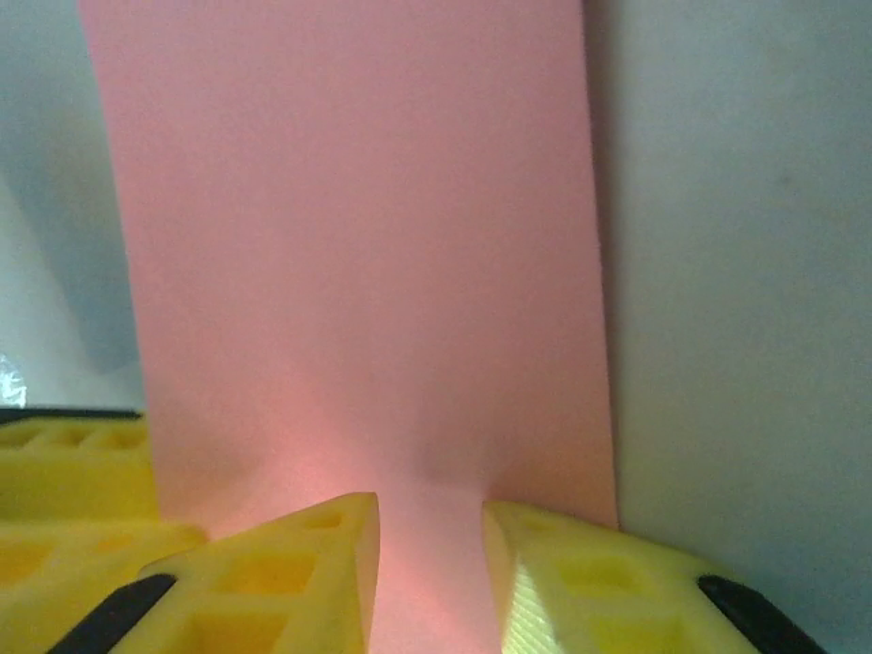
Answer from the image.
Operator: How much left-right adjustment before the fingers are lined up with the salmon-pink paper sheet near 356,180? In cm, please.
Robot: Left: 1.2cm.
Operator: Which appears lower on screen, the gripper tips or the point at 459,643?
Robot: The point at 459,643.
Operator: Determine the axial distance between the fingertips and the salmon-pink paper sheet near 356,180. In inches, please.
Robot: 0.3in.
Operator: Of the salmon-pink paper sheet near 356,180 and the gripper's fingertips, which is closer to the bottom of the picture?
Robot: The gripper's fingertips.
